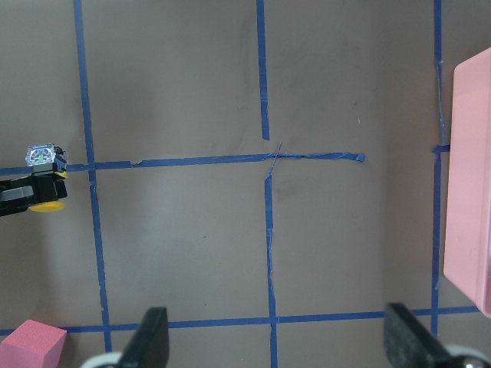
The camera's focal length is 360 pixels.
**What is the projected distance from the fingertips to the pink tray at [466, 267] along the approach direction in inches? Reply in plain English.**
Roughly 11.2 in.

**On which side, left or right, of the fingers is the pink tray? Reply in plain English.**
My answer: right.

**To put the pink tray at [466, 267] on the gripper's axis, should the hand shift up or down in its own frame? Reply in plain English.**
Move the gripper down.

